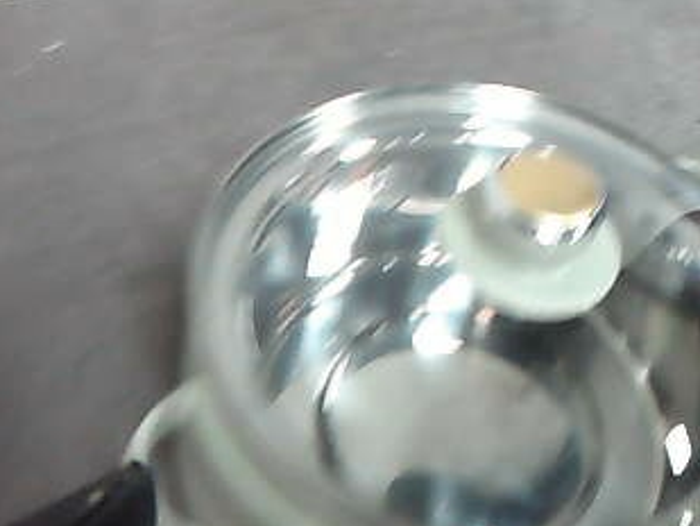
From the lens, the spot at (601,30) is about 31 inches away.
As the crow flies, the spot at (397,5) to the spot at (53,3) is 9 inches.
Seen from the camera, the spot at (53,3) lies at a depth of 28 inches.
The scene depth at the spot at (279,64) is 28 inches.
The picture puts the spot at (628,1) at a depth of 32 inches.
Comparing how far the spot at (100,502) and the spot at (397,5) are from the camera, the nearer is the spot at (100,502).
